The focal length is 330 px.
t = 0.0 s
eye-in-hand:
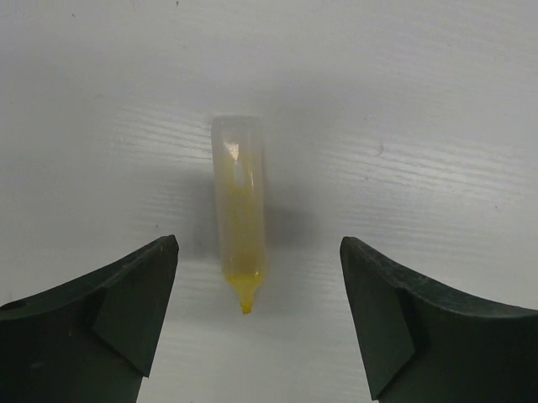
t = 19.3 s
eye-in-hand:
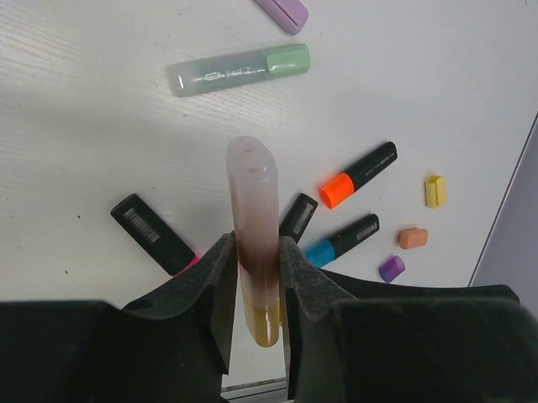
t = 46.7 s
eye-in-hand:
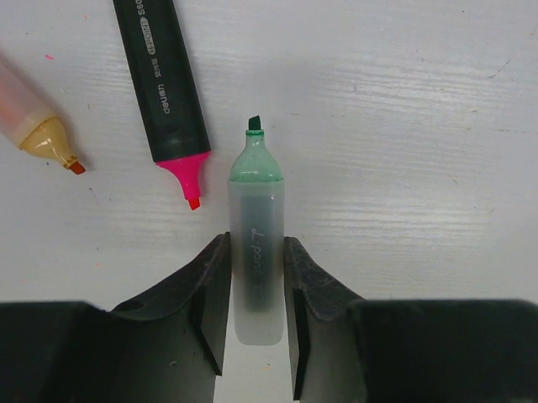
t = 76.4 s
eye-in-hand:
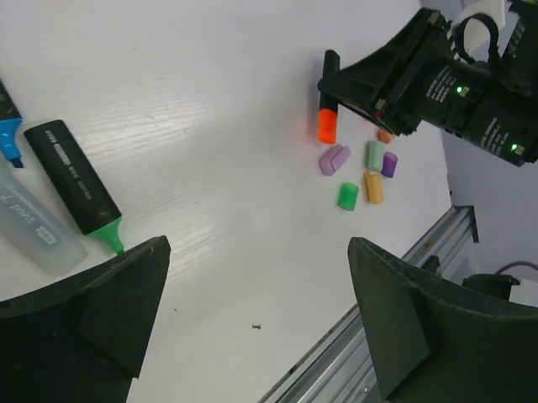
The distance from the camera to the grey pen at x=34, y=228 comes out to 195 mm.
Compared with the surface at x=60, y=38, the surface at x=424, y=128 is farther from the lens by 372 mm.
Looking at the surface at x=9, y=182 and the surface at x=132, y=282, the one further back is the surface at x=9, y=182.
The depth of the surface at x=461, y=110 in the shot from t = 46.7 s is 161 mm.
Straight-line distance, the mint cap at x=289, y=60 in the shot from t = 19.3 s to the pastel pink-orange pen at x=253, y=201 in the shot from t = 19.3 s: 189 mm.
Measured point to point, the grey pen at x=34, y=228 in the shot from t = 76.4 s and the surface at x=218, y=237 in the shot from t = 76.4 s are 139 mm apart.
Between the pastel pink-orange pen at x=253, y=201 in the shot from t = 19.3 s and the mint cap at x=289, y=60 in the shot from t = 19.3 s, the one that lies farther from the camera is the mint cap.
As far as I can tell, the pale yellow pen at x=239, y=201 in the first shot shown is 160 mm from the camera.
